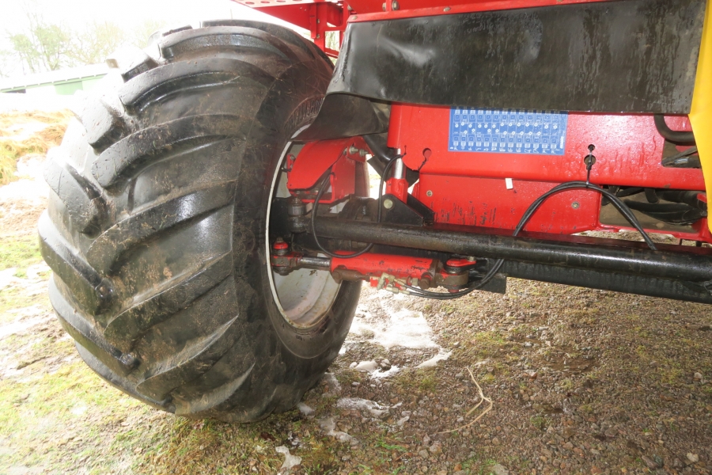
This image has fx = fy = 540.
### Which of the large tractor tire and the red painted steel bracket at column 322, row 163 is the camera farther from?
It would be the red painted steel bracket.

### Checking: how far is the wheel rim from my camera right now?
That's 7.6 ft.

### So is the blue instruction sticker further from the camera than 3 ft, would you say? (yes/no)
yes

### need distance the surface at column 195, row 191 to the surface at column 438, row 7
~2.5 ft

